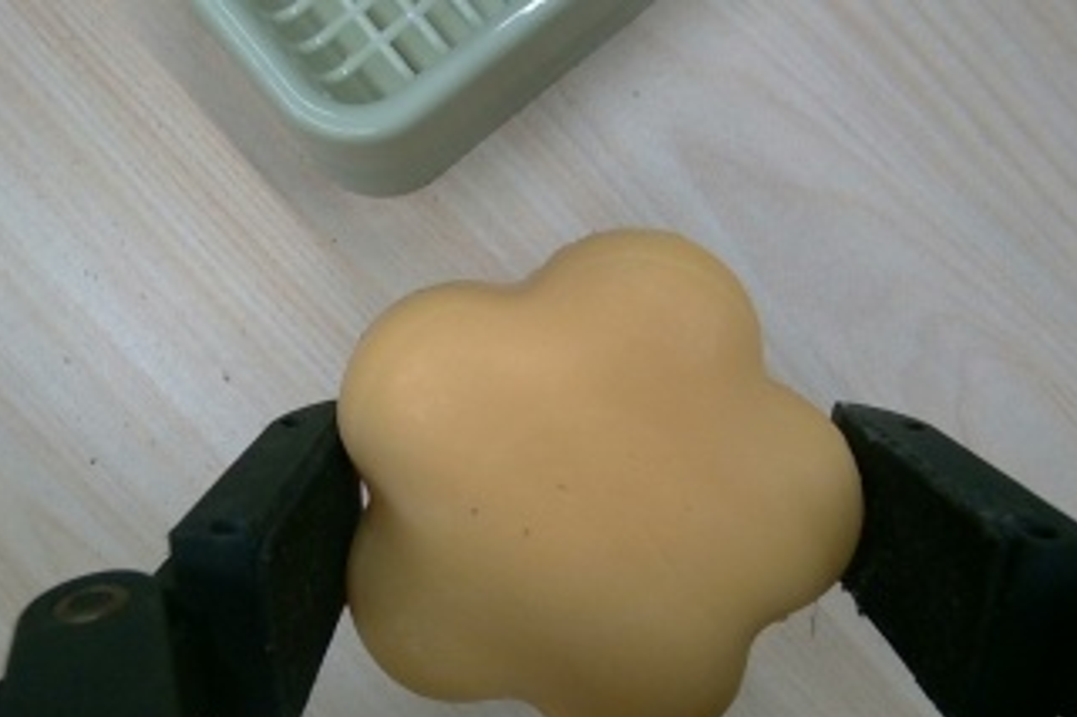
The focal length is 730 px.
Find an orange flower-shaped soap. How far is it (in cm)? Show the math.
Location: (614, 486)
Opposite edges: (352, 580), (830, 428)
Apparent span = √((830 - 352)² + (580 - 428)²) = 502 px
Actual span ≈ 5.8 cm
Distance from the camera = focal length × actual span / apparent span = 730 × 5.8 / 502 = 8.4 cm
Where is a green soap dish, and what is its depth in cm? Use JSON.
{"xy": [395, 75], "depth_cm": 16.2}
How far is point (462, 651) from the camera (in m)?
0.081
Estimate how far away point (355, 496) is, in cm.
9.2
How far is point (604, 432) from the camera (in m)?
0.077
